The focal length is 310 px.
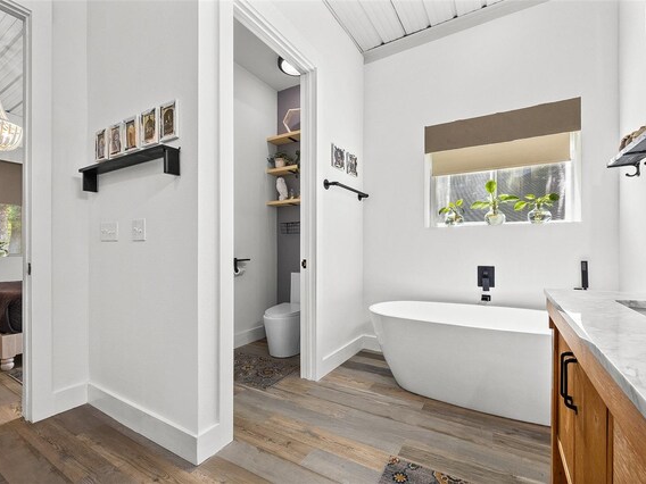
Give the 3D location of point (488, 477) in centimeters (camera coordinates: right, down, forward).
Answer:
(71, 100, 128)

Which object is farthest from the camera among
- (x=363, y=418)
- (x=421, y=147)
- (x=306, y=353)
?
(x=421, y=147)

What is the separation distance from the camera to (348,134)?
2.75 meters

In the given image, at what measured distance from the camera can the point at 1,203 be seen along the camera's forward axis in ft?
13.3

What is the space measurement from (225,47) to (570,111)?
237 centimetres

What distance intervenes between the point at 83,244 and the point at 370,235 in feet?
7.17

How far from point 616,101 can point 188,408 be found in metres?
3.22

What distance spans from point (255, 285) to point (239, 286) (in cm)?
22

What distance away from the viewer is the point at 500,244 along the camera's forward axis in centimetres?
238

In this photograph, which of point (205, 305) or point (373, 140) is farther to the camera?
point (373, 140)

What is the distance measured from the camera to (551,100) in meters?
2.23

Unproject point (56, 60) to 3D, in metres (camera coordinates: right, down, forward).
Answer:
(-1.58, -1.08, 1.91)

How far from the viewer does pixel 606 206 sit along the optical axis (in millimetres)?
2040

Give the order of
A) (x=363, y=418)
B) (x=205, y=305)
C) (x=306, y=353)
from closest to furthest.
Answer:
(x=205, y=305) → (x=363, y=418) → (x=306, y=353)

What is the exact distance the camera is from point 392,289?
283cm

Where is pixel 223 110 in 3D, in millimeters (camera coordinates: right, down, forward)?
(-487, -649, 1546)

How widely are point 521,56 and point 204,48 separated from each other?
2.35 meters

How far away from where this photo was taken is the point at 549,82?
2.23 m

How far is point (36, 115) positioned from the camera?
1.81 meters

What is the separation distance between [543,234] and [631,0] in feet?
4.86

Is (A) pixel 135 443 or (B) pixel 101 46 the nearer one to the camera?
(A) pixel 135 443

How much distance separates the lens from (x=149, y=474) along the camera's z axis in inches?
53.7

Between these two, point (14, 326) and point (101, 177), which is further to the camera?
point (14, 326)
